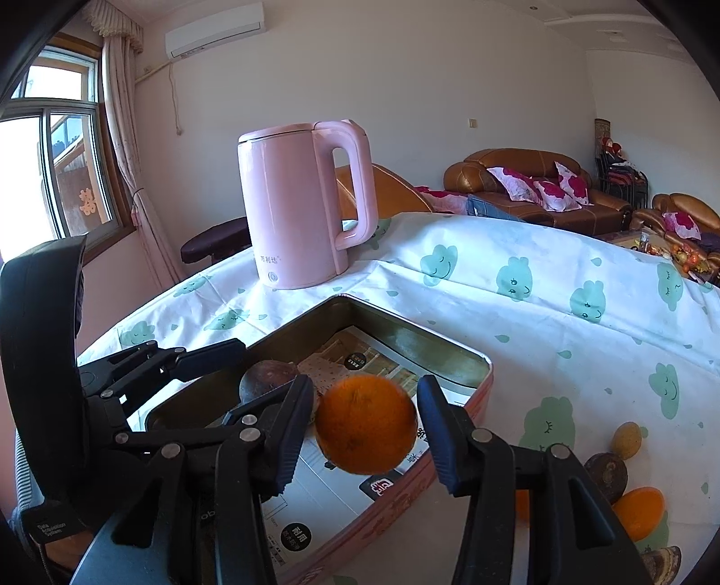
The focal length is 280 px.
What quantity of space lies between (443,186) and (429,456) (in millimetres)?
2544

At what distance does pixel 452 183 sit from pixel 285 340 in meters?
2.317

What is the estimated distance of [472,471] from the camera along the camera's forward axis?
0.064m

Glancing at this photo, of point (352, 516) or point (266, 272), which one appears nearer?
point (352, 516)

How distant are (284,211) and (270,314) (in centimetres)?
12.8

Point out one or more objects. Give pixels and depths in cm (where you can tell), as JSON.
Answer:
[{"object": "tin", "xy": [453, 346], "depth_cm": 17.0}, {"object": "brown fruit", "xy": [605, 473]}, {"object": "orange", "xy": [366, 424], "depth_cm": 9.2}, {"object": "dark round fruit", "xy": [266, 378], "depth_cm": 16.7}]

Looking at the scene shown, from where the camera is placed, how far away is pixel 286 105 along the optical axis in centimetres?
162.0

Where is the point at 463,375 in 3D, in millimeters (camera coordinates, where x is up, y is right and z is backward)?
(-45, 69, -177)

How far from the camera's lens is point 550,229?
27.1cm

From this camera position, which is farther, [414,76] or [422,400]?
[414,76]

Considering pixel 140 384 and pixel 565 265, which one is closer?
pixel 140 384

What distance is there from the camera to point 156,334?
30.0 cm

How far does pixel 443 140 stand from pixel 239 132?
170.8 cm

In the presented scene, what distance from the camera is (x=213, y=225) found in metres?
1.900

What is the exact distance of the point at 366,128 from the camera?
1.868 m

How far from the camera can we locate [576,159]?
2356 mm

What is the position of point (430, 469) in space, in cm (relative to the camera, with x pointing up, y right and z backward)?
(-7.9, 3.3, -11.8)

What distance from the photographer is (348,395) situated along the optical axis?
9.9cm
